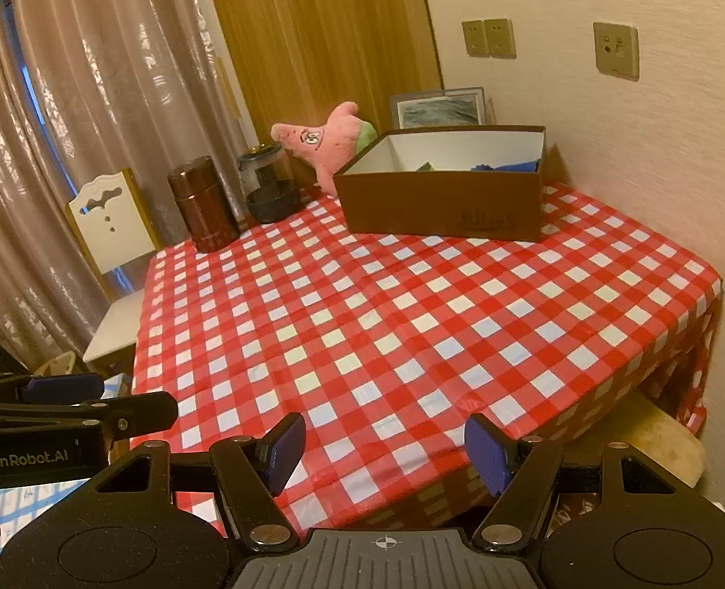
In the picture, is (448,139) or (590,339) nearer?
(590,339)

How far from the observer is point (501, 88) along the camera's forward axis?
746 millimetres

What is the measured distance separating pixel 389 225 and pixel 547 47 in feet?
1.499

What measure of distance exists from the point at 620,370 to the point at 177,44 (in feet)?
5.851

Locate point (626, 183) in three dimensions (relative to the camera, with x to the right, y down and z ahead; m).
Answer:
(0.441, -0.199, 0.545)

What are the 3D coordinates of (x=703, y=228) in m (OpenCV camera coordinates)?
(0.501, -0.113, 0.420)

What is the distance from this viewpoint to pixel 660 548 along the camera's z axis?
4.0 centimetres

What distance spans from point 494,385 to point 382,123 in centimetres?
78.1

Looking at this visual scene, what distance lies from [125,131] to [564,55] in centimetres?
157.5

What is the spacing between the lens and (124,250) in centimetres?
144.6

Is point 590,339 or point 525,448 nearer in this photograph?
point 525,448

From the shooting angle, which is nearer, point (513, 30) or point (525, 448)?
point (525, 448)

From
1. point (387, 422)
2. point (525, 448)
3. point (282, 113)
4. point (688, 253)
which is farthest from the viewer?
point (282, 113)

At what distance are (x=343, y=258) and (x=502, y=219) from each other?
264mm

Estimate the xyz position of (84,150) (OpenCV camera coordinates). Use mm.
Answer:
(-1193, -639, 1305)

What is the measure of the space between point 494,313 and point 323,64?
0.712 metres

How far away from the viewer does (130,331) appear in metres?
1.321

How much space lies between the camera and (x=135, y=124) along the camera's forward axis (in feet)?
4.438

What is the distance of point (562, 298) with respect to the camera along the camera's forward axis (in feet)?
1.501

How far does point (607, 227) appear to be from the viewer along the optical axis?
0.550 meters

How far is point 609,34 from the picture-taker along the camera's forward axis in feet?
1.385

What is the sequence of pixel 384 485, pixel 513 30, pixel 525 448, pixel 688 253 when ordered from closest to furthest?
1. pixel 525 448
2. pixel 384 485
3. pixel 688 253
4. pixel 513 30

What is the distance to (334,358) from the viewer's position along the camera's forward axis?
486 millimetres
